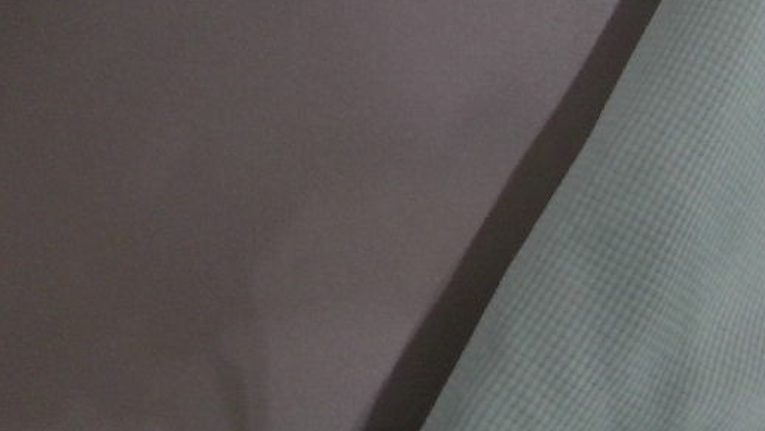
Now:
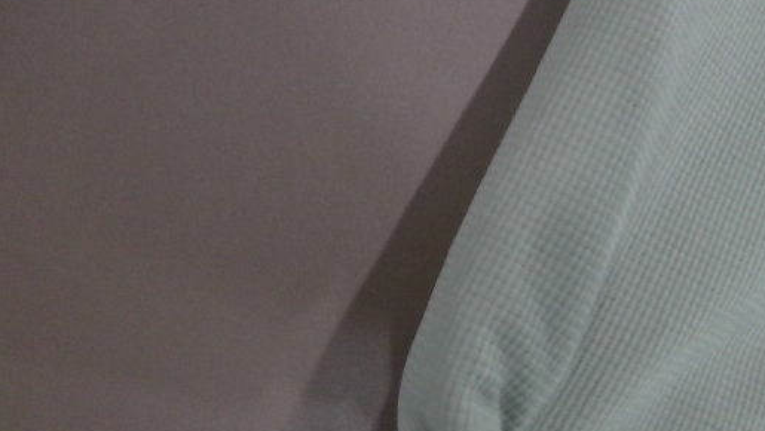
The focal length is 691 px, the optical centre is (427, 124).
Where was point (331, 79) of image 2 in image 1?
[407, 129]
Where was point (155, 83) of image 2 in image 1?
[235, 132]
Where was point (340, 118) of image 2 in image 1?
[415, 168]
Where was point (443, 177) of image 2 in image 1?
[514, 229]
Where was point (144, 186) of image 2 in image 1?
[222, 234]
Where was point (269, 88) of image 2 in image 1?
[346, 138]
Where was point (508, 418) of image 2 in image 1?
out of view
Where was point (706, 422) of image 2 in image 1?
out of view
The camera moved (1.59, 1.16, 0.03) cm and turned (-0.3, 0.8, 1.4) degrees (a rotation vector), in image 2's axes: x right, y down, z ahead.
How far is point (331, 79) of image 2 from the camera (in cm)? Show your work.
In image 1: (407, 129)
Lens distortion: small
With the camera's turn undone = (407, 129) rotated by (0.3, -0.8, -1.4) degrees = (397, 126)
Parallax in x = 397 - 331 = 66 px
Pixels from centre = 397 - 427 = -30 px
Depth = (focal length * move right - pixels from centre * move ahead) / parallax = (691 * 1.59 - (-30) * 0.03) / 66 = (1098.69 - (-0.9)) / 66 = 1099.59 / 66 = 16.7 cm
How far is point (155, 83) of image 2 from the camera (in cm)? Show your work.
In image 1: (235, 132)
Lens distortion: small
With the camera's turn undone = (235, 132) rotated by (0.3, -0.8, -1.4) degrees = (225, 133)
Parallax in x = 225 - 155 = 70 px
Pixels from centre = 225 - 427 = -202 px
Depth = (focal length * move right - pixels from centre * move ahead) / parallax = (691 * 1.59 - (-202) * 0.03) / 70 = (1098.69 - (-6.06)) / 70 = 1104.75 / 70 = 15.8 cm
